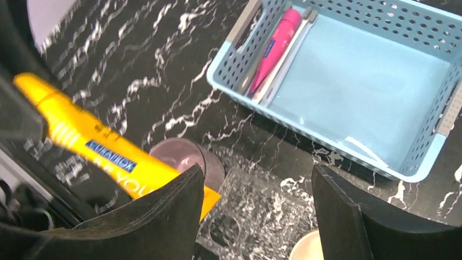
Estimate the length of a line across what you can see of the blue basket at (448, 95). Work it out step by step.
Physical size: about 29.8 cm
Opposite edges: (245, 7), (458, 111)
Size in the image = sqrt((458 - 245)^2 + (111 - 7)^2) = 237 px
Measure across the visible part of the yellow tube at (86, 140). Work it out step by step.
Physical size: about 2.6 cm
Opposite edges: (78, 153), (100, 121)
Size in the image = sqrt((100 - 78)^2 + (153 - 121)^2) = 39 px
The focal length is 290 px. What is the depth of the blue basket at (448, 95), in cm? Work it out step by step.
Distance from the camera = focal length * physical size / size in the image = 290 * 29.8 / 237 = 36.5 cm
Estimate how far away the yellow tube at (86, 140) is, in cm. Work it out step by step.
Distance from the camera = focal length * physical size / size in the image = 290 * 2.6 / 39 = 19.3 cm
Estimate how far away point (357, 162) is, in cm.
39.9
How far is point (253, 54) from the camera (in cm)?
46.2
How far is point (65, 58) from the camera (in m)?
0.568
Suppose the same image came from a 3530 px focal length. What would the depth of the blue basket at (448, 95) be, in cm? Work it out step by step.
Distance from the camera = focal length * physical size / size in the image = 3530 * 29.8 / 237 = 443.9 cm
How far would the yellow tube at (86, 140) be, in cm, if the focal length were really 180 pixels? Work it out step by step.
Distance from the camera = focal length * physical size / size in the image = 180 * 2.6 / 39 = 12.0 cm
